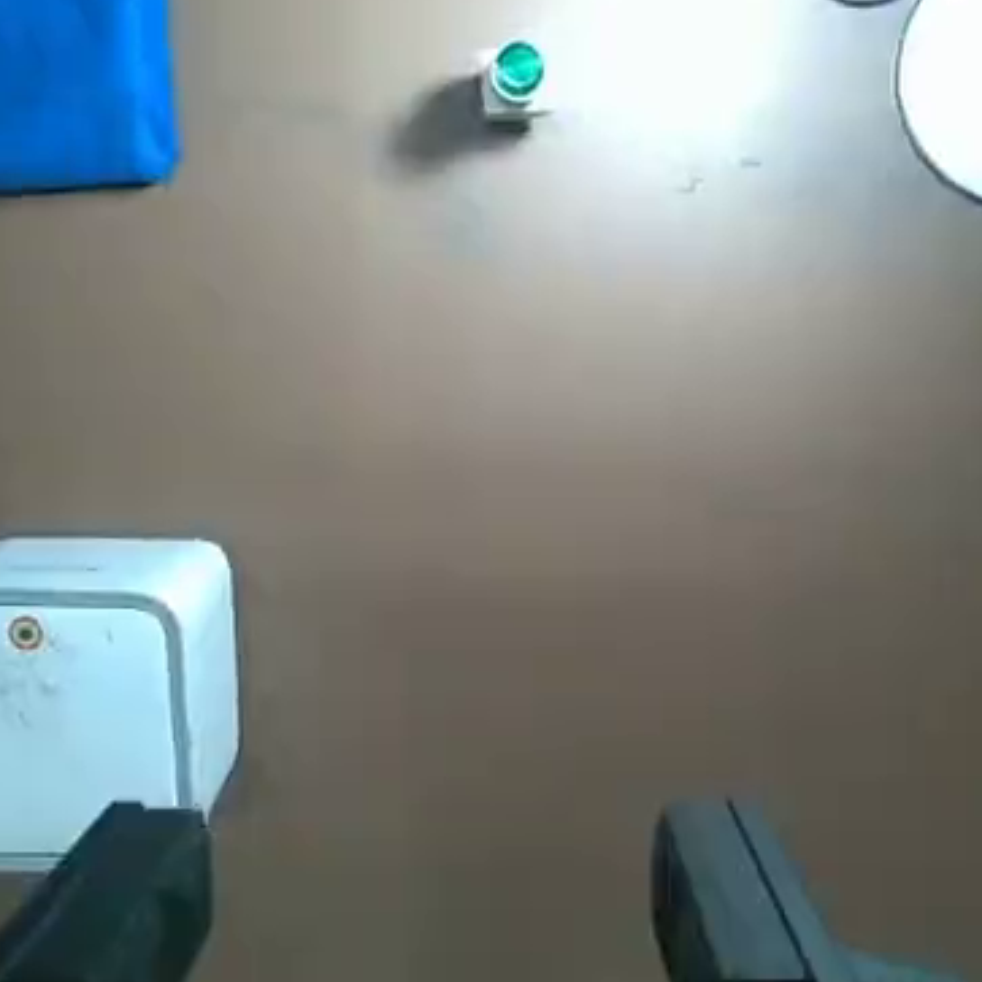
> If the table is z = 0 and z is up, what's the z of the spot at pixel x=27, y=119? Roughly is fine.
3 cm
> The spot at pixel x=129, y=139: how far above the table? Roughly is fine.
3 cm
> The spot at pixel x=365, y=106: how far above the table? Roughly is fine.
0 cm
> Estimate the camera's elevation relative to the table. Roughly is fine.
59 cm
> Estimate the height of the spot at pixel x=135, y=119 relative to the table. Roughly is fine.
3 cm
